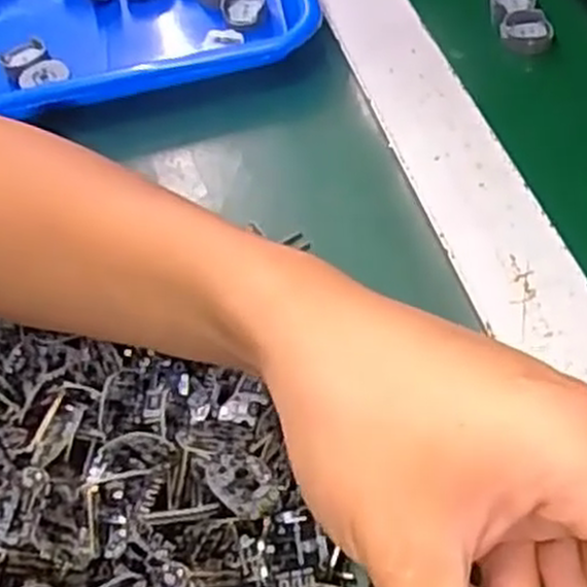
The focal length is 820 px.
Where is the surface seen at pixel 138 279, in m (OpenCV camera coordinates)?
(-0.047, -0.006, 0.267)

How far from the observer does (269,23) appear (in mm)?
460

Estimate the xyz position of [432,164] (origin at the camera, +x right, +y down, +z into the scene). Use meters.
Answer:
(0.067, -0.063, 0.391)

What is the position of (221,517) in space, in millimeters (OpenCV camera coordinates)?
(-22, 72, 294)

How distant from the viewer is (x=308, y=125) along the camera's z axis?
0.43 m

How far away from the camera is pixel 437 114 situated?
1.349 feet

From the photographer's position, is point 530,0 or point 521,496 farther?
point 530,0

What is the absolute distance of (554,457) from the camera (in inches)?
7.46

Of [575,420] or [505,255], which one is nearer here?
[575,420]

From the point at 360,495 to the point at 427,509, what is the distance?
16 mm

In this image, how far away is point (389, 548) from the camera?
203 mm

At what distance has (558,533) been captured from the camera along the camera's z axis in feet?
0.73

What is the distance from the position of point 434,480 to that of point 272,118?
0.28 metres

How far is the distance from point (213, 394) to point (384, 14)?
25.1 centimetres

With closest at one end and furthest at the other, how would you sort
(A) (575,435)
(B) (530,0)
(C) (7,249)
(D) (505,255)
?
(A) (575,435)
(C) (7,249)
(D) (505,255)
(B) (530,0)

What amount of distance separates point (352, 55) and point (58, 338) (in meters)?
0.22

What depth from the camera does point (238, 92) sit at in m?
0.45

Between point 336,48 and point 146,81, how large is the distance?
10.4 centimetres

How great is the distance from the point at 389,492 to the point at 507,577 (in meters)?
0.05

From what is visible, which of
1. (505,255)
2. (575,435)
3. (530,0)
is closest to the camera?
(575,435)

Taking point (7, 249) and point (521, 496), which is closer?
point (521, 496)

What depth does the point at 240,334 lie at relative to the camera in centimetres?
24.1

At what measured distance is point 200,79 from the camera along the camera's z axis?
448 millimetres
